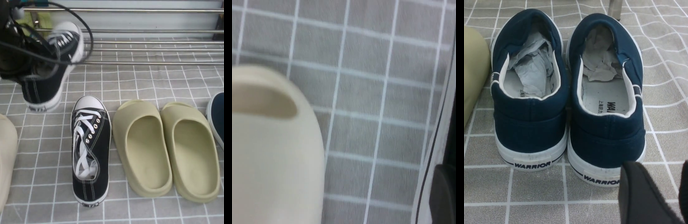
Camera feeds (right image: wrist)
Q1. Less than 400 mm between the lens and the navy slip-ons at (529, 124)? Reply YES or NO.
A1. YES

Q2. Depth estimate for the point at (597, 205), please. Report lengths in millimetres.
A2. 253 mm

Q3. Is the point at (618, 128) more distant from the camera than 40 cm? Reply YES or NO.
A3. NO

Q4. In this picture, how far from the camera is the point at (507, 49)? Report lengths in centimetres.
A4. 27.7 cm

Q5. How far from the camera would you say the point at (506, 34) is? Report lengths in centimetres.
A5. 29.0 cm

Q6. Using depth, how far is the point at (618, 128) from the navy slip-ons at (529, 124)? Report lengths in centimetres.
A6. 7.2 cm

